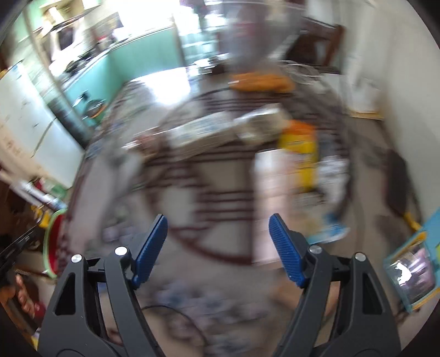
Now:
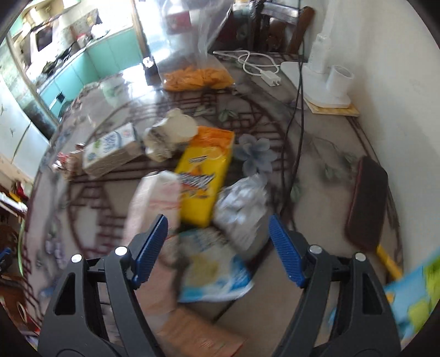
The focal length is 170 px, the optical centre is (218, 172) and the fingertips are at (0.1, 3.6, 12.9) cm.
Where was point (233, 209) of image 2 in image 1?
[331, 176]
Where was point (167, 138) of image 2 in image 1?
[268, 126]
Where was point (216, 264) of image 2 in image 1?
[317, 219]
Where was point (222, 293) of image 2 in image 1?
[327, 238]
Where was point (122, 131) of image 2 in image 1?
[216, 118]
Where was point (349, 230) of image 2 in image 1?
[388, 199]
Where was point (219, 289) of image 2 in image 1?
[323, 236]
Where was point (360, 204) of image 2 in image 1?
[392, 181]
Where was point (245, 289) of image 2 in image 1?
[343, 232]
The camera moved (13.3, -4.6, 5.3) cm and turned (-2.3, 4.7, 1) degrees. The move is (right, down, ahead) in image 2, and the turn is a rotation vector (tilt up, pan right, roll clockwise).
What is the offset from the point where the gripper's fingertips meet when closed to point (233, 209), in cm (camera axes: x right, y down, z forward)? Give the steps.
Same point in image 1: (331, 176)
Lens distortion: too large to triangulate
Depth ≈ 17.3 cm
Right of the camera = (x - centre x) * depth / focal length = (233 - 218) * 17.3 / 170 = 1.5 cm
Down from the camera = (y - centre y) * depth / focal length = (209 - 172) * 17.3 / 170 = 3.8 cm
From the fingertips = (right, down, depth) - fingertips = (1.5, 3.8, 17.3) - (0.1, 3.6, 12.9) = (1.4, 0.2, 4.4) cm
Would the fingertips close on that exact spot? no
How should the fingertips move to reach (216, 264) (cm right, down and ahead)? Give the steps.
Same point in image 1: (317, 219)
Lens distortion: too large to triangulate
Depth ≈ 17.2 cm
Right of the camera ≈ -0.3 cm
Down from the camera ≈ 10.4 cm
From the fingertips = (right, down, depth) - fingertips = (-0.3, 10.4, 17.2) - (0.1, 3.6, 12.9) = (-0.4, 6.8, 4.3) cm
Would the fingertips close on that exact spot? no
